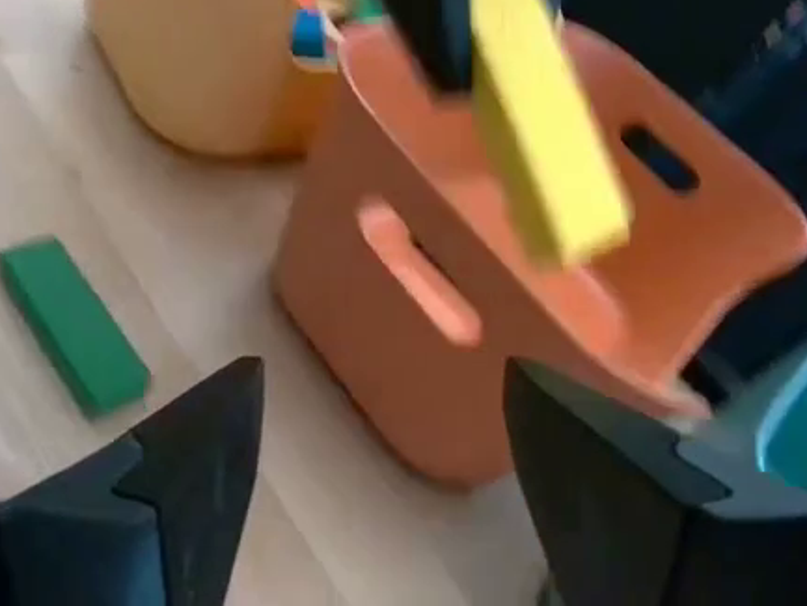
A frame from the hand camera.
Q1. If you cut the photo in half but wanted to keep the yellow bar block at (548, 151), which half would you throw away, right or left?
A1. Left

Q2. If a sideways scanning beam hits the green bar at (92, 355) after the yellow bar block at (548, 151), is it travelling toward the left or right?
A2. Left

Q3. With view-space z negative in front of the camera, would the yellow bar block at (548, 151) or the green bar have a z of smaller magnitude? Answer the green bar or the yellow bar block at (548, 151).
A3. The yellow bar block

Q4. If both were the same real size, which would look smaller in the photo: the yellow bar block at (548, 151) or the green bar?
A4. The green bar

